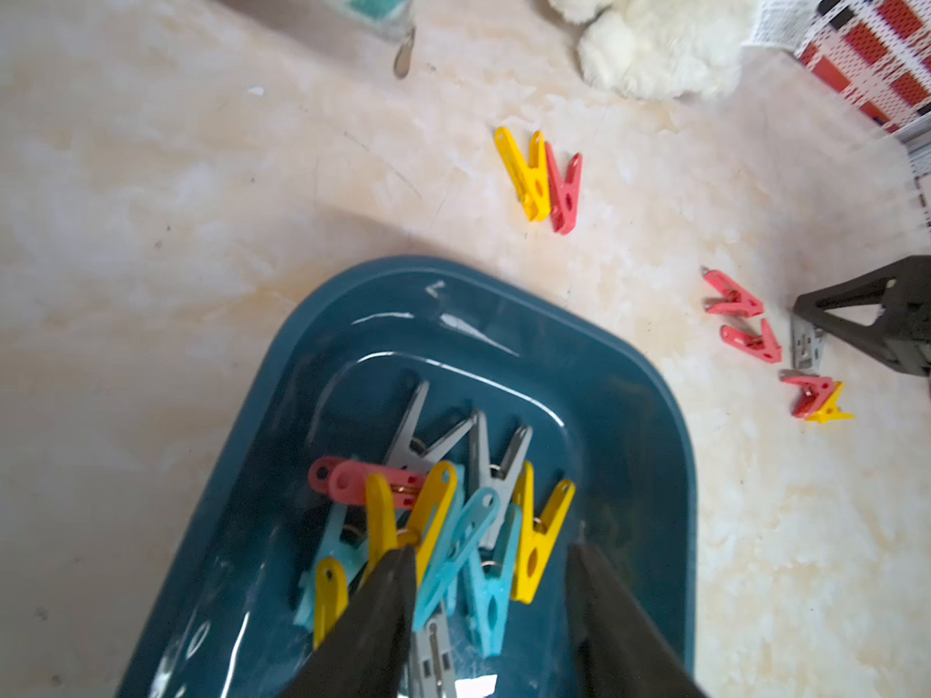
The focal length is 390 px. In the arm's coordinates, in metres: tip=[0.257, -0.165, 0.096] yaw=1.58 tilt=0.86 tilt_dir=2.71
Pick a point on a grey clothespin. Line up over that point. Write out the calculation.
Grey clothespin: at (403, 456)
Going straight down, the gripper lands at: (429, 538)
Offset right in the image ~ -0.005 m
Offset up in the image ~ 0.026 m
Image right, in the arm's axes = (cos(yaw), sin(yaw)) = (cos(1.58), sin(1.58)) = (-0.009, 1.000)
Image up, in the arm's axes = (-sin(yaw), cos(yaw)) = (-1.000, -0.009)
Move = offset right * image right + offset up * image up = -0.005 * (-0.009, 1.000) + 0.026 * (-1.000, -0.009) = (-0.026, -0.005) m
New position = tip + move = (0.257, -0.165) + (-0.026, -0.005) = (0.231, -0.170) m
Length of the move = sqrt((-0.026)**2 + (-0.005)**2) = 0.026 m
Already lined up (within 0.02 m)? 0.026 >= 0.02, so no
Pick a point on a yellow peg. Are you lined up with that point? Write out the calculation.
Yellow peg: at (329, 570)
Going straight down, the gripper lands at: (429, 538)
Offset right in the image ~ -0.031 m
Offset up in the image ~ -0.009 m
Image right, in the arm's axes = (cos(yaw), sin(yaw)) = (cos(1.58), sin(1.58)) = (-0.009, 1.000)
Image up, in the arm's axes = (-sin(yaw), cos(yaw)) = (-1.000, -0.009)
Move = offset right * image right + offset up * image up = -0.031 * (-0.009, 1.000) + (-0.009) * (-1.000, -0.009) = (0.009, -0.031) m
New position = tip + move = (0.257, -0.165) + (0.009, -0.031) = (0.266, -0.196) m
Length of the move = sqrt(0.009**2 + (-0.031)**2) = 0.032 m
Lined up (within 0.02 m)? 0.032 >= 0.02, so no
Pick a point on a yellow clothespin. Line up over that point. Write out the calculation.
Yellow clothespin: at (539, 529)
Going straight down, the gripper lands at: (429, 538)
Offset right in the image ~ 0.063 m
Offset up in the image ~ -0.005 m, ignoring height (the point only appears above the landing spot because of the viewpoint)
Image right, in the arm's axes = (cos(yaw), sin(yaw)) = (cos(1.58), sin(1.58)) = (-0.009, 1.000)
Image up, in the arm's axes = (-sin(yaw), cos(yaw)) = (-1.000, -0.009)
Move = offset right * image right + offset up * image up = 0.063 * (-0.009, 1.000) + (-0.005) * (-1.000, -0.009) = (0.004, 0.063) m
New position = tip + move = (0.257, -0.165) + (0.004, 0.063) = (0.261, -0.102) m
Length of the move = sqrt(0.004**2 + 0.063**2) = 0.063 m
Already lined up (within 0.02 m)? 0.063 >= 0.02, so no
